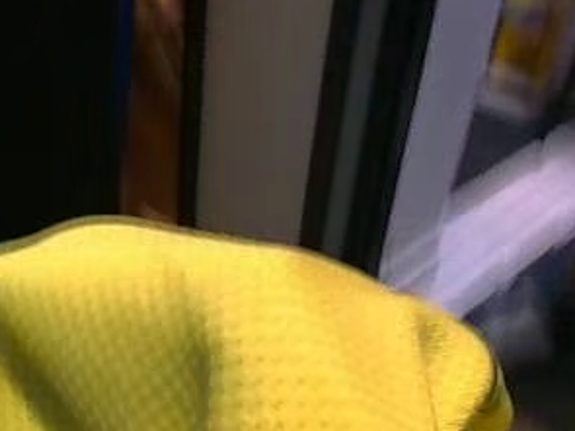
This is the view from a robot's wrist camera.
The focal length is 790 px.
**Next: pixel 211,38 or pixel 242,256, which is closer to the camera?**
pixel 242,256

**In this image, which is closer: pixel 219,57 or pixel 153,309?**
pixel 153,309

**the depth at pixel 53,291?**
79 millimeters

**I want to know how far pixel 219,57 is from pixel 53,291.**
1005 millimeters

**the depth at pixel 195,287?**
71 millimeters

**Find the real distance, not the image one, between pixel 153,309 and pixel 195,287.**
5 millimeters

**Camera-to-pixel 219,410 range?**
64 millimeters

